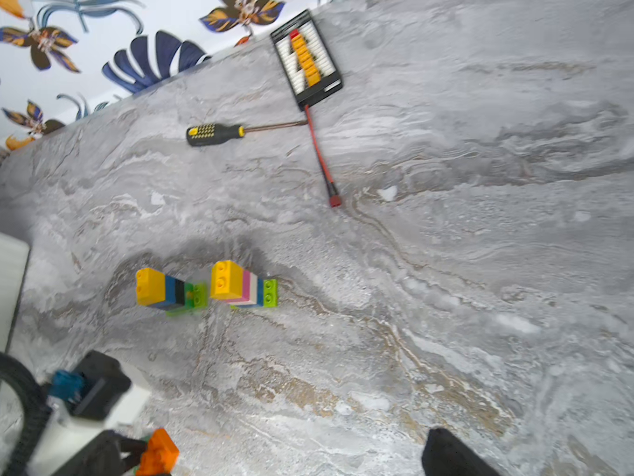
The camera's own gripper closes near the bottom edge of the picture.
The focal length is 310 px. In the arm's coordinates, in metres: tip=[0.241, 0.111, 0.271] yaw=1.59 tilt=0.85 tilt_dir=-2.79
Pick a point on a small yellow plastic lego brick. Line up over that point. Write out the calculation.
Small yellow plastic lego brick: pixel (226, 288)
Spot straight below the gripper: (367, 403)
Offset right in the picture ≈ -0.119 m
Offset up in the picture ≈ 0.102 m
Picture right, in the arm's axes = (cos(yaw), sin(yaw)) = (cos(1.59), sin(1.59)) = (-0.019, 1.000)
Picture up, in the arm's axes = (-sin(yaw), cos(yaw)) = (-1.000, -0.019)
Move = offset right × picture right + offset up × picture up = -0.119 × (-0.019, 1.000) + 0.102 × (-1.000, -0.019) = (-0.100, -0.121) m
Target = tip + move = (0.241, 0.111) + (-0.100, -0.121) = (0.141, -0.010) m
Distance to move = √((-0.100)² + (-0.121)²) = 0.157 m
Lined up already (within 0.02 m)? 0.157 ≥ 0.02, so no
